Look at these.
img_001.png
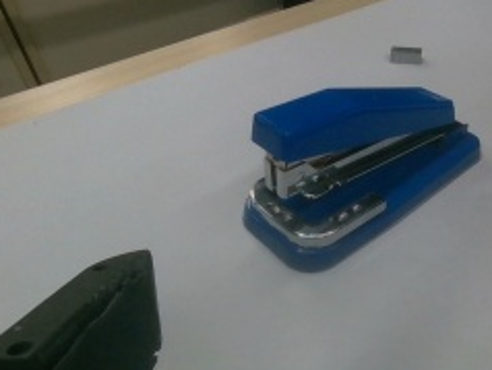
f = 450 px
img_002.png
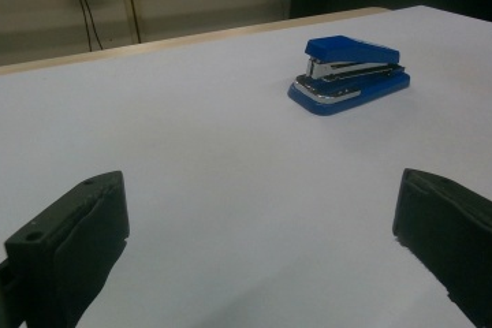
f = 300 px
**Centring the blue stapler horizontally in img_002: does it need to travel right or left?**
left

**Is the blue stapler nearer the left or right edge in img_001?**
right

